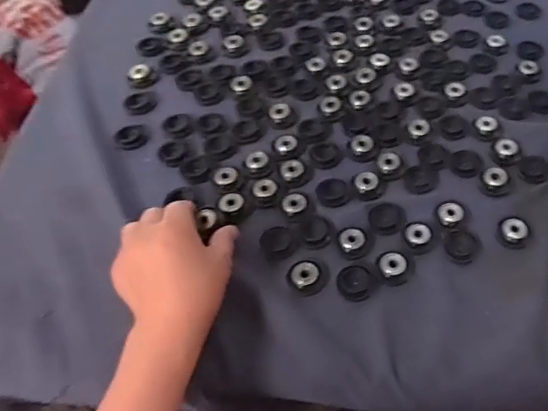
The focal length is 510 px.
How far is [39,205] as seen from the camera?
0.527 m

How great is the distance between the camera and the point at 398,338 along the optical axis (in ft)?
1.319

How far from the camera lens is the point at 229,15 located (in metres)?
0.676

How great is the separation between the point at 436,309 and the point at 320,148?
0.677 feet

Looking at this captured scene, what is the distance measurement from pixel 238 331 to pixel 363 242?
0.430 feet

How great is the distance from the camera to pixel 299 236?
0.469 meters

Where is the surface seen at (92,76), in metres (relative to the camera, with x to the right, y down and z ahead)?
(-0.201, -0.147, 0.630)

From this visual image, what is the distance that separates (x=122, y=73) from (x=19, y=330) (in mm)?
308

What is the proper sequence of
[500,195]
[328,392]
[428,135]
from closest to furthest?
[328,392] → [500,195] → [428,135]

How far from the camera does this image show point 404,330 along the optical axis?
0.405m

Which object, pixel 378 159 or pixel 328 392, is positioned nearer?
pixel 328 392

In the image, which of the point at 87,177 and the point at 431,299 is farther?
the point at 87,177

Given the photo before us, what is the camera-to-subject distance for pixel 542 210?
444mm

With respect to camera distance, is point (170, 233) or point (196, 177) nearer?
point (170, 233)

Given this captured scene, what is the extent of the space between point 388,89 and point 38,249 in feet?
1.256

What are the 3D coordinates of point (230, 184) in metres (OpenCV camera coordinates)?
(-0.040, -0.021, 0.515)

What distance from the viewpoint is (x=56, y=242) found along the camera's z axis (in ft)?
1.658

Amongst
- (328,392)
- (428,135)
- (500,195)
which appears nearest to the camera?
(328,392)

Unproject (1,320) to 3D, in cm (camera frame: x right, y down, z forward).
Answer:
(-21.6, 9.4, 46.4)

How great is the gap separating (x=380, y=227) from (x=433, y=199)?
63mm

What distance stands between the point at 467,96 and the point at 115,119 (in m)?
0.386

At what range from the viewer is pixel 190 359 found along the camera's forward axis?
0.372 m

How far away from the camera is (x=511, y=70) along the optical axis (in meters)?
0.552
